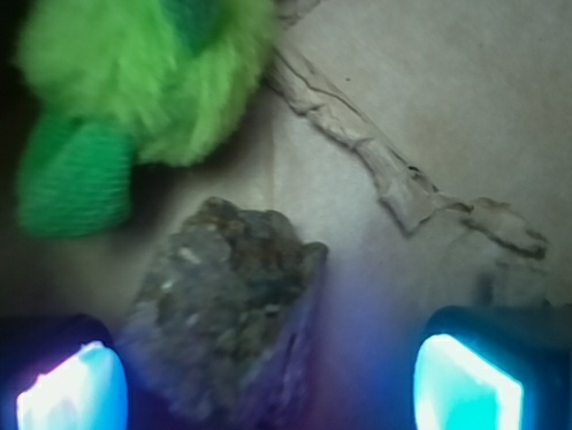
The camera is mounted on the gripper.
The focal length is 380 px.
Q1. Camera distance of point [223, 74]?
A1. approx. 7.2 centimeters

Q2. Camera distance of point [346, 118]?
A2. approx. 9.0 centimeters

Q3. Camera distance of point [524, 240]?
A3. approx. 8.7 centimeters

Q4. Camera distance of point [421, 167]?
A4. approx. 8.9 centimeters

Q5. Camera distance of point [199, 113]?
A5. approx. 7.4 centimeters

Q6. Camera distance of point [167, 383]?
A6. approx. 6.4 centimeters

